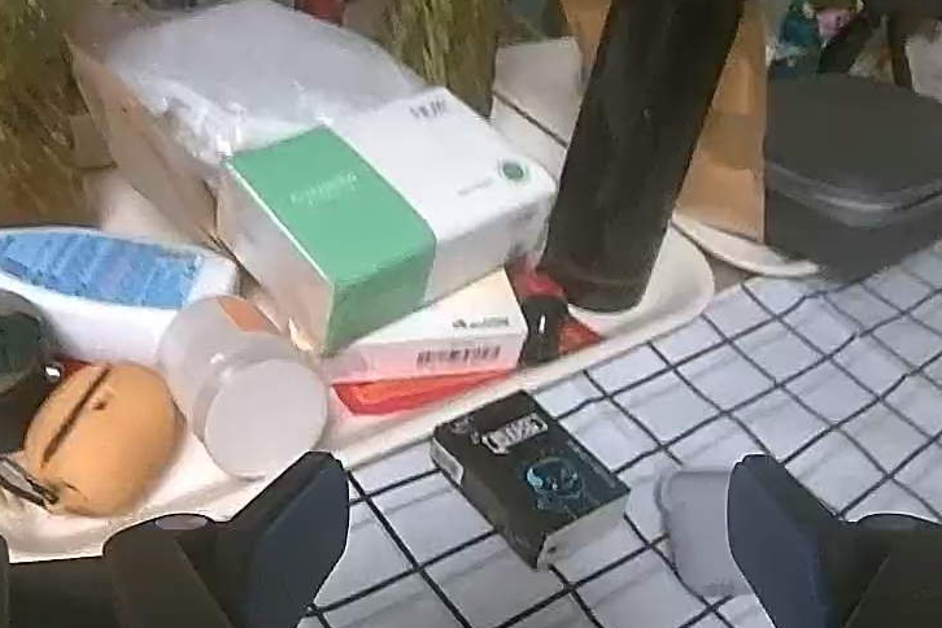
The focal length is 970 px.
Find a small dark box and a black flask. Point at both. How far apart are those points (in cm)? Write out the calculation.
Small dark box: pixel (532, 476), depth: about 38.8 cm
Black flask: pixel (653, 91), depth: about 46.5 cm
Offset across the image: about 18.0 cm
Depth offset = 46.5 - 38.8 = 7.7 cm
Distance = sqrt(offset across the image^2 + depth offset^2) = sqrt(18.0^2 + 7.7^2) = 19.6 cm
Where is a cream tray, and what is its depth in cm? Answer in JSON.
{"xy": [653, 299], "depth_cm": 54.8}
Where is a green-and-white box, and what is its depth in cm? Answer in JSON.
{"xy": [393, 208], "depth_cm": 41.4}
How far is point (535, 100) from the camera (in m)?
0.701
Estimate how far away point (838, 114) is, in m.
0.637
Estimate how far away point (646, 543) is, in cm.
40.5
